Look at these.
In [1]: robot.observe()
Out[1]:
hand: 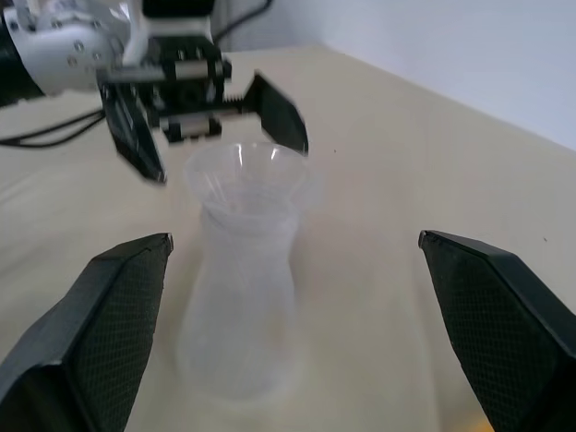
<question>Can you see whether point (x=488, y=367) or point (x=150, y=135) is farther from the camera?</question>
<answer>Of point (x=488, y=367) and point (x=150, y=135), the one farther from the camera is point (x=150, y=135).</answer>
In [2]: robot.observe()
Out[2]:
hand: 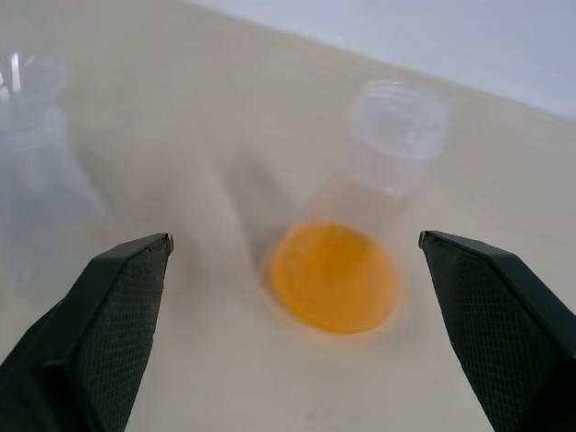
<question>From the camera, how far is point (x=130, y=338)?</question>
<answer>The distance from the camera to point (x=130, y=338) is 0.072 metres.</answer>
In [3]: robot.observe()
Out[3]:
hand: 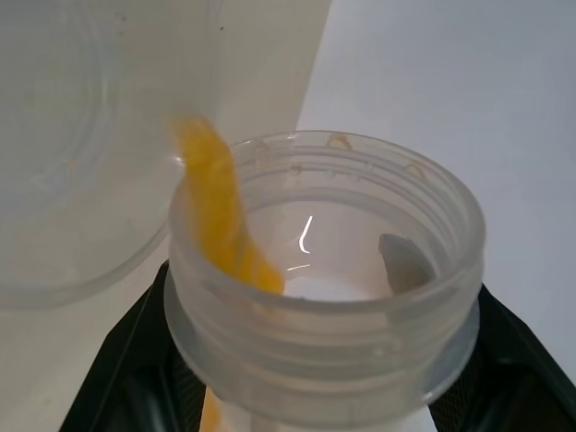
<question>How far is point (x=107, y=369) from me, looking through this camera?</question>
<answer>Point (x=107, y=369) sits 0.060 metres from the camera.</answer>
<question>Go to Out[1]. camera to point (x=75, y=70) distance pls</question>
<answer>The distance between the lens and point (x=75, y=70) is 0.253 metres.</answer>
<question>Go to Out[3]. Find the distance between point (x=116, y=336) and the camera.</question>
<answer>From where the picture was taken, point (x=116, y=336) is about 0.064 metres away.</answer>
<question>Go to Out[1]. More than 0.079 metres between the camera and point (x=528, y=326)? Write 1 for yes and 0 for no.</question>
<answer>0</answer>
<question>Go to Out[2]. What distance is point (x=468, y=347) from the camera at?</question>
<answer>Relative to the camera, point (x=468, y=347) sits at a depth of 0.078 metres.</answer>
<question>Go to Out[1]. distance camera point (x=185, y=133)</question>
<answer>Point (x=185, y=133) lies at roughly 0.229 metres from the camera.</answer>
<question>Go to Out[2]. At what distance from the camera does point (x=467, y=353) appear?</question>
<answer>Seen from the camera, point (x=467, y=353) lies at a depth of 0.079 metres.</answer>
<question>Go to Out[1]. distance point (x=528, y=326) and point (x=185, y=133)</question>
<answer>The direct distance between point (x=528, y=326) and point (x=185, y=133) works out to 0.210 metres.</answer>
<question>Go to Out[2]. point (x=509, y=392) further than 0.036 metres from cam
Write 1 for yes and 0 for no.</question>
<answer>1</answer>
